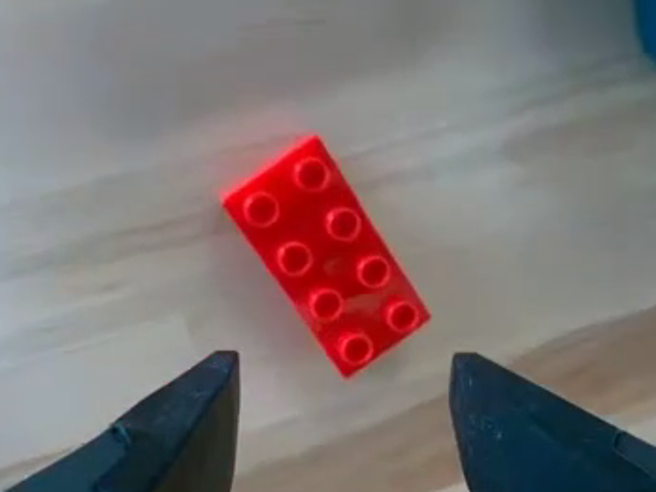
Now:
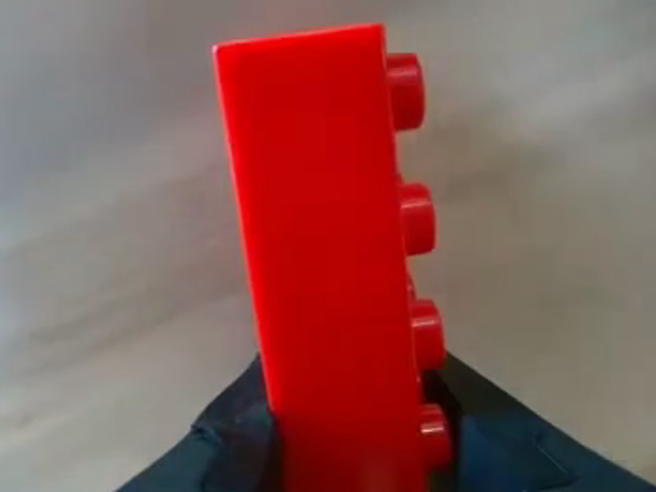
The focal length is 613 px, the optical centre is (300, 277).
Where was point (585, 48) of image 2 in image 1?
[500, 112]
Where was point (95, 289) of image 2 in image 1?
[189, 201]
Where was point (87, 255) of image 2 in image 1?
[189, 178]
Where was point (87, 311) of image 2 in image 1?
[180, 215]
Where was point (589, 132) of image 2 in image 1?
[496, 160]
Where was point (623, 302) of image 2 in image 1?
[501, 265]
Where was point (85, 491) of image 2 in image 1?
[147, 340]
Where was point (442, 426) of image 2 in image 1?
on the gripper
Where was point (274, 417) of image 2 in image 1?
on the gripper
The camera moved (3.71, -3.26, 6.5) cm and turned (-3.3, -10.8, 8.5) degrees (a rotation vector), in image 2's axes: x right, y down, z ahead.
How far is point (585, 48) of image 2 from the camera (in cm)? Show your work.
Same point in image 1: (500, 112)
Lens distortion: small
Corrected for the turn = (500, 112) rotated by (3.3, 10.8, -8.5) degrees = (610, 18)
Parallax in y = 18 - 48 = -30 px
Pixels from centre = 18 - 277 = -259 px
Depth = (focal length * move down - pixels from centre * move ahead) / parallax = (613 * (-3.26) - (-259) * 6.5) / (-30) = (-1998.38 - (-1683.5)) / (-30) = -314.88 / (-30) = 10.5 cm
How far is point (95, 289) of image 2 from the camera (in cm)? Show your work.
Same point in image 1: (189, 201)
Lens distortion: small
Corrected for the turn = (189, 201) rotated by (3.3, 10.8, -8.5) degrees = (292, 175)
Parallax in x = 292 - 95 = 197 px
Pixels from centre = 292 - 300 = -8 px
Depth = (focal length * move right - pixels from centre * move ahead) / parallax = (613 * 3.71 - (-8) * 6.5) / 197 = (2274.23 - (-52)) / 197 = 2326.23 / 197 = 11.8 cm
